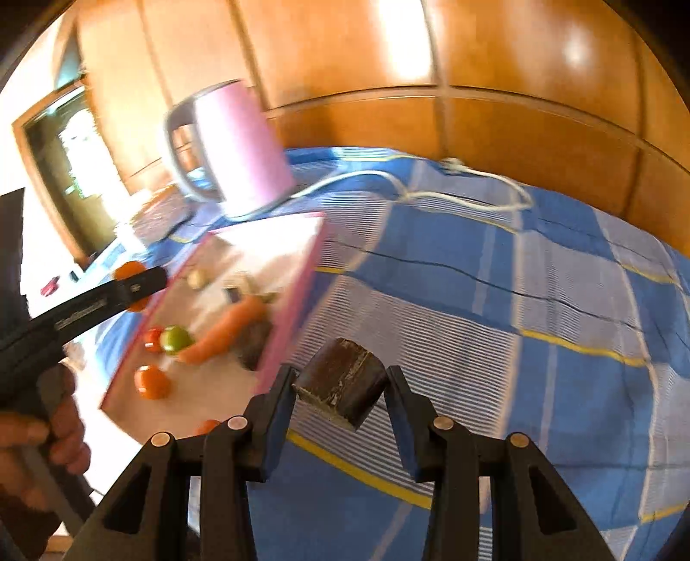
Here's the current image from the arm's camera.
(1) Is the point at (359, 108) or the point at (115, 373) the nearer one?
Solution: the point at (115, 373)
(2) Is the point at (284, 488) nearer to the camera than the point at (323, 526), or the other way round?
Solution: the point at (323, 526)
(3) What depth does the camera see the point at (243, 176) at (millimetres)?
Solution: ~369 mm
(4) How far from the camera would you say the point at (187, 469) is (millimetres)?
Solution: ~61 mm
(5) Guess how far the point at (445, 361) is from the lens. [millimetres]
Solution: ~189 mm
